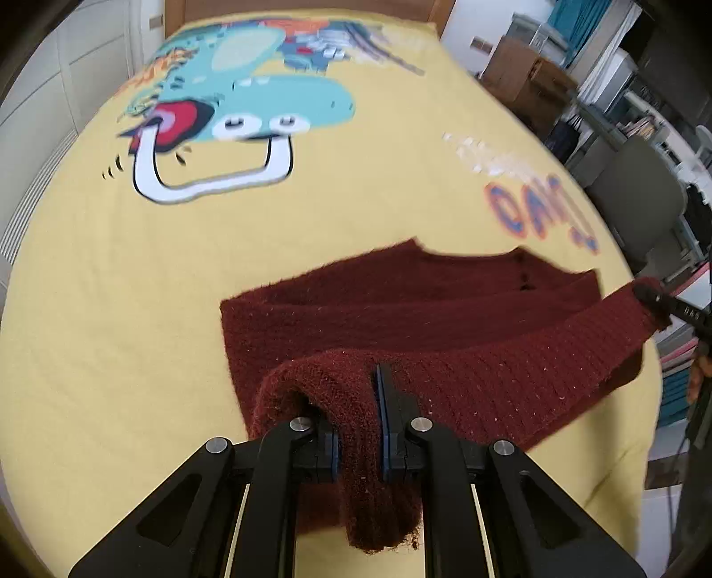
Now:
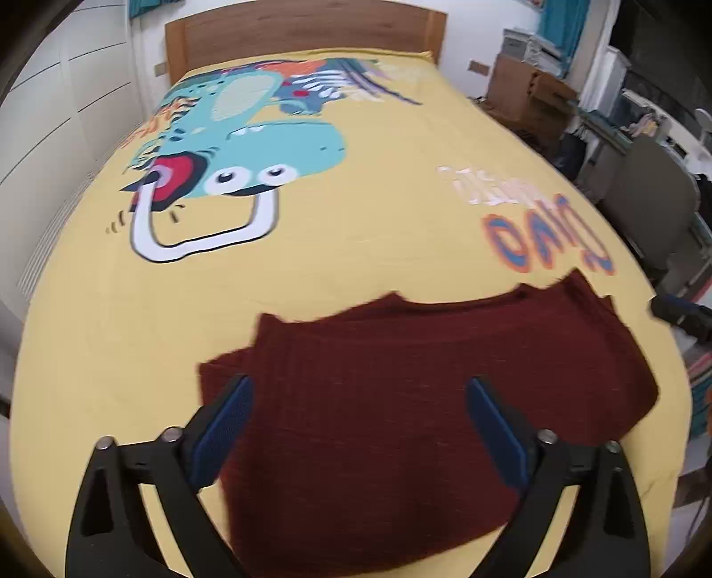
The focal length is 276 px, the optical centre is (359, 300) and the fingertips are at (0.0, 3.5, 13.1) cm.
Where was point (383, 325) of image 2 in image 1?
[403, 269]
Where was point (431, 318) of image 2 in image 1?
[442, 268]
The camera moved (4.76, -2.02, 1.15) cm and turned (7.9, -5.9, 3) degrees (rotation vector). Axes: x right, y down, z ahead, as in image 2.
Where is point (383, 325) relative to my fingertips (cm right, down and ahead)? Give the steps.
Same point in image 1: (403, 269)
Lens distortion: small
With the camera's turn undone = (403, 269) rotated by (-7.9, 5.9, -3) degrees = (432, 304)
Shift in x = 432 - 383 = 49 px
Pixels from centre = 432 - 359 = 73 px
Depth = (focal length * move right - pixels from centre * move ahead) / shift = (276 * 4.76 - 73 * 1.15) / 49 = (1313.76 - 83.95) / 49 = 1229.81 / 49 = 25.1 cm
Right of the camera = (x - centre x) * depth / focal length = (383 - 359) * 25.1 / 276 = 2.2 cm
Down from the camera = (y - centre y) * depth / focal length = (325 - 300) * 25.1 / 276 = 2.3 cm
Offset = (right, down, depth) - fingertips = (2.2, 2.3, 25.1) - (0.0, 3.5, 13.1) = (2.2, -1.2, 12.0) cm
Between the fingers? no
